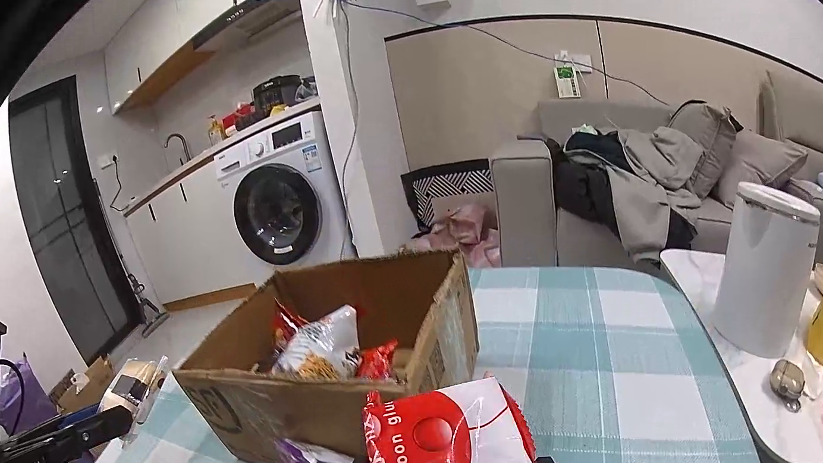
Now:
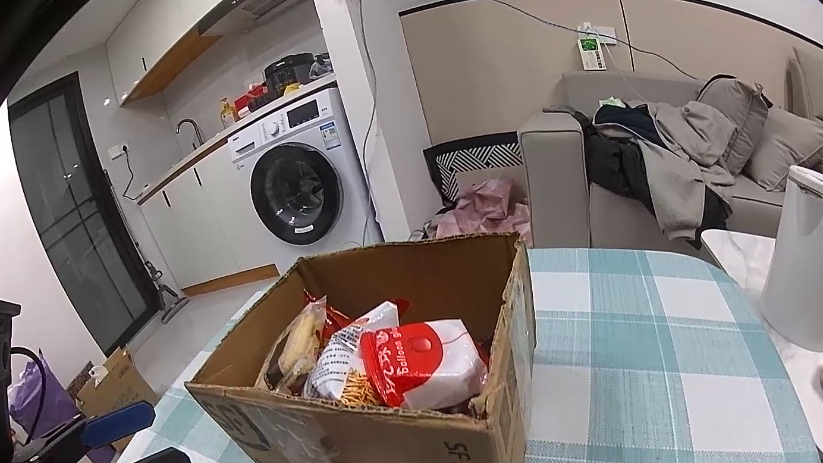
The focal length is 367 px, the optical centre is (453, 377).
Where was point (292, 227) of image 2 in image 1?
[271, 247]
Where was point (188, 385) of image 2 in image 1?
[175, 372]
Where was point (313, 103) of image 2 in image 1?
[297, 126]
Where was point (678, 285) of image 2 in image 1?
[621, 297]
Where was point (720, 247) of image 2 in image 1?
[678, 265]
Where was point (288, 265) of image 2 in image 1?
[265, 279]
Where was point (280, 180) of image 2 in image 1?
[263, 200]
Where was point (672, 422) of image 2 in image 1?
[601, 414]
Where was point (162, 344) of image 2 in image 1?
[141, 358]
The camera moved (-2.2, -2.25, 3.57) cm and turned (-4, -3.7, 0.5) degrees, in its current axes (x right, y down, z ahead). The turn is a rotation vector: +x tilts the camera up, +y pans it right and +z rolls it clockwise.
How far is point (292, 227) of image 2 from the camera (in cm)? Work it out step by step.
In image 1: (271, 247)
Lens distortion: too large to triangulate
Estimated depth ≈ 143.3 cm
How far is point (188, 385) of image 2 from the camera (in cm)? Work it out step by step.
In image 1: (175, 372)
Lens distortion: too large to triangulate
Estimated depth ≈ 18.6 cm
